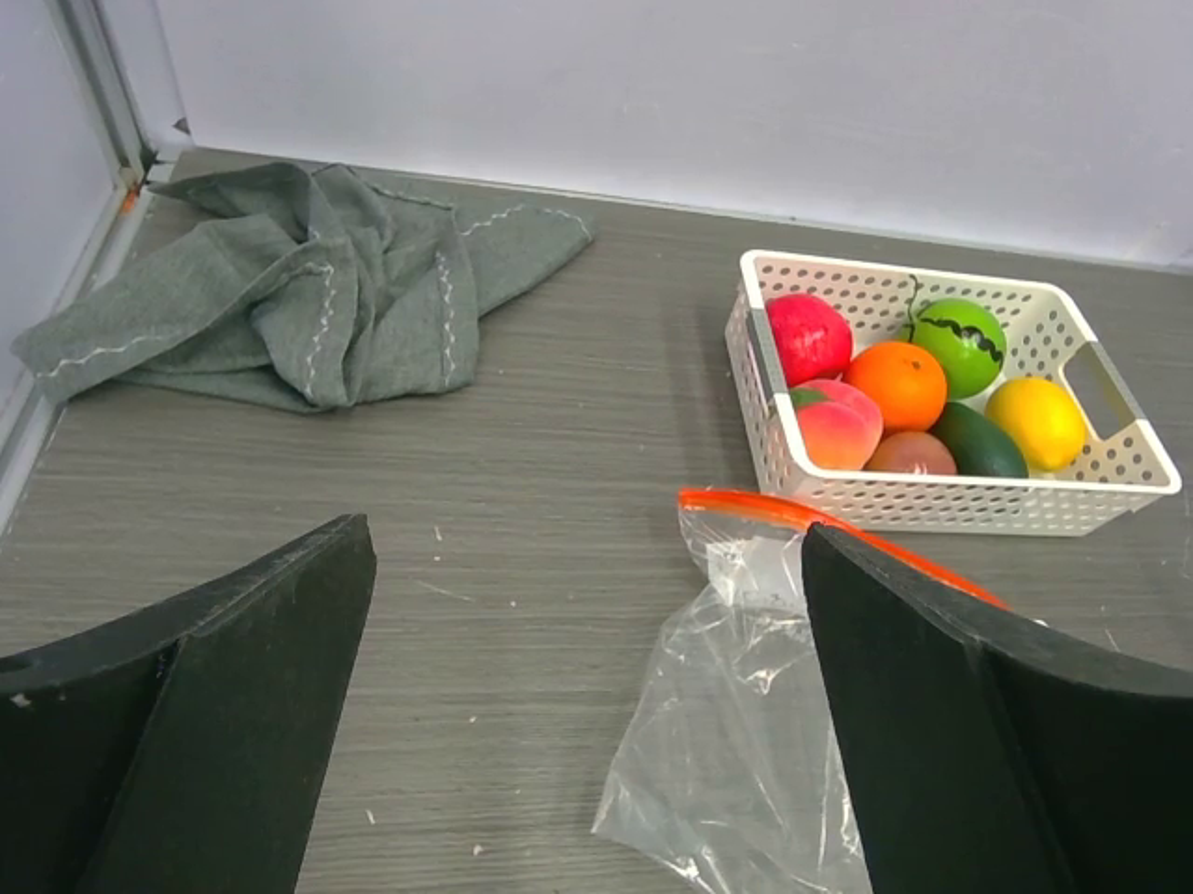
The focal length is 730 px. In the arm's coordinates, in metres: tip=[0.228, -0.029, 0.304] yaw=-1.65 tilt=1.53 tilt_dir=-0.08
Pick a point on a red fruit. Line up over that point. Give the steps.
Red fruit: pixel (813, 336)
Spot straight below the gripper: (486, 814)
Offset right in the picture ≈ 0.201 m
Offset up in the picture ≈ 0.312 m
Picture right, in the arm's axes = (cos(yaw), sin(yaw)) = (cos(-1.65), sin(-1.65)) = (-0.079, -0.997)
Picture up, in the arm's axes = (-sin(yaw), cos(yaw)) = (0.997, -0.079)
Move = offset right * picture right + offset up * picture up = 0.201 * (-0.079, -0.997) + 0.312 * (0.997, -0.079) = (0.295, -0.225) m
New position = tip + move = (0.228, -0.029) + (0.295, -0.225) = (0.523, -0.254) m
Distance to move = sqrt(0.295^2 + (-0.225)^2) = 0.371 m
Already lined up (within 0.02 m)? 0.371 >= 0.02, so no
